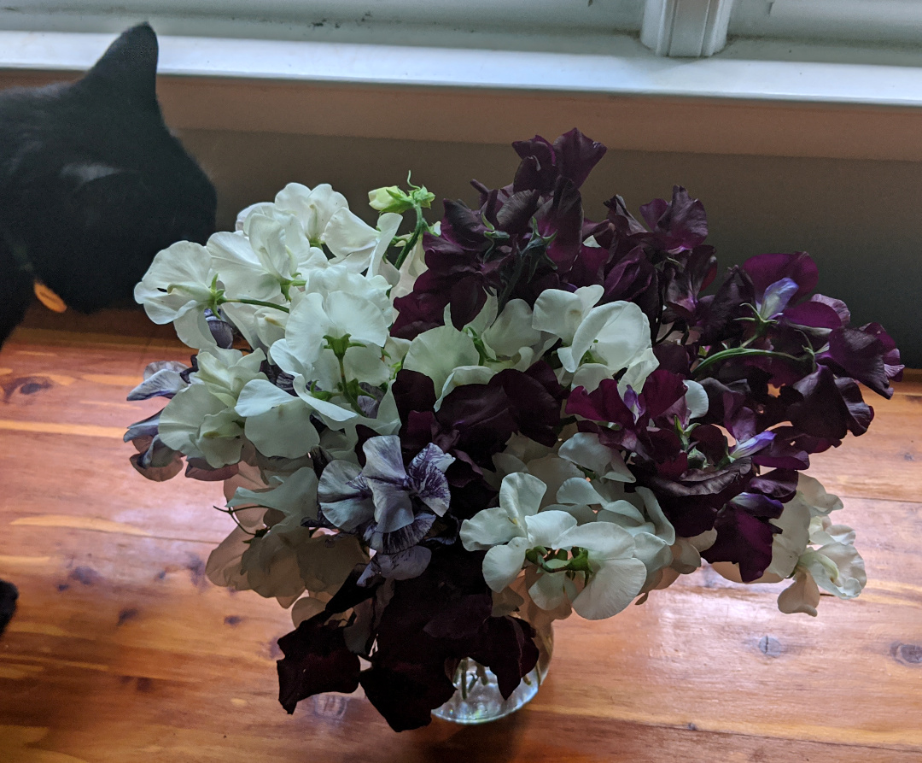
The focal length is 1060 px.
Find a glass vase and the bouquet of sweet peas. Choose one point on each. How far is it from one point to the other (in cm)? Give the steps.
Glass vase: pixel (487, 687), depth ~ 54.1 cm
Bouquet of sweet peas: pixel (496, 418), depth ~ 36.9 cm
Difference across the image ~ 14.3 cm
Depth difference = 54.1 - 36.9 = 17.2 cm
Distance = sqrt(difference across the image**2 + depth difference**2) = sqrt(14.3**2 + 17.2**2) = 22.4 cm
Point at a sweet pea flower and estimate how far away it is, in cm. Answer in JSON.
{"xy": [388, 504], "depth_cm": 35.5}
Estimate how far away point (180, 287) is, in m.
0.413
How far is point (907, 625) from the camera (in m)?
0.586
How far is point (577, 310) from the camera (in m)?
0.372
